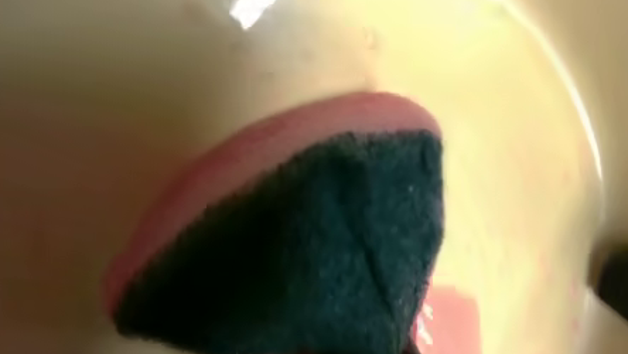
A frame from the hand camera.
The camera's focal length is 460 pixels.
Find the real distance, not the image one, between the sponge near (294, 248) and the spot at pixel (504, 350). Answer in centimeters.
7.0 centimeters
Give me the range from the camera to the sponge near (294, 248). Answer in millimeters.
77 millimeters
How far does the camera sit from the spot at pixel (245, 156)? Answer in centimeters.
7.8 centimeters
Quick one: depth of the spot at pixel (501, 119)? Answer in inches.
3.8 inches
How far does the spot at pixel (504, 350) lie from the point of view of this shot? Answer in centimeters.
11.1 centimeters
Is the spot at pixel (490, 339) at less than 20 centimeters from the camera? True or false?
true
